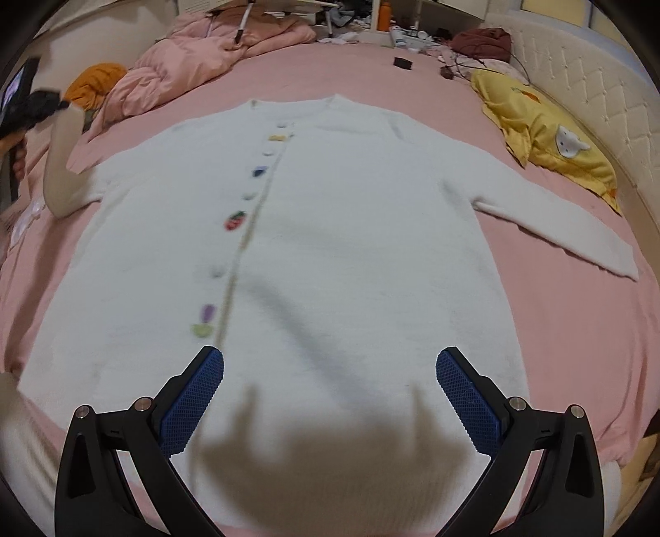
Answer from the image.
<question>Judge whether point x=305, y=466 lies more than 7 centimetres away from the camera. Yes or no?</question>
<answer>yes</answer>
